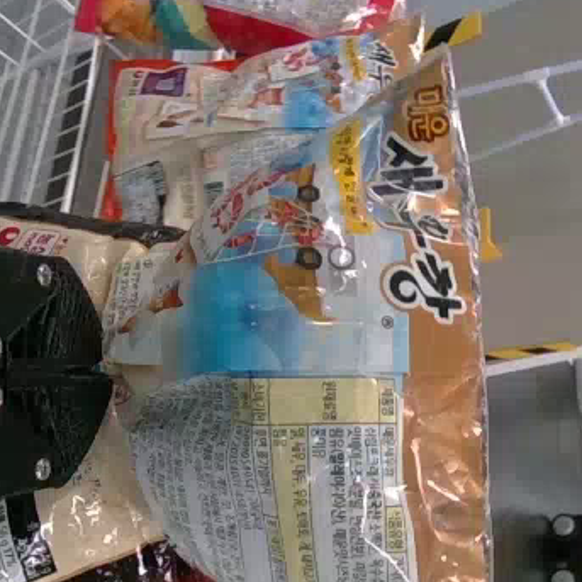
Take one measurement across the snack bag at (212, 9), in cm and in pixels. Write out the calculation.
Actual size ≈ 21.8 cm
Edge pixels: (78, 9), (402, 9)
Size in pixels = 402 - 78 = 324 px
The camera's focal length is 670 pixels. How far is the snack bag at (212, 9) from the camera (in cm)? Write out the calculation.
Depth = focal length × actual size / size in pixels = 670 × 21.8 / 324 = 45.1 cm
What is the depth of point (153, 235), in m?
0.227
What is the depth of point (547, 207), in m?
1.528
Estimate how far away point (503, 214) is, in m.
1.581
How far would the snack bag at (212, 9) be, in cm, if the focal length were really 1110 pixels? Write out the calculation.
Depth = focal length × actual size / size in pixels = 1110 × 21.8 / 324 = 74.7 cm
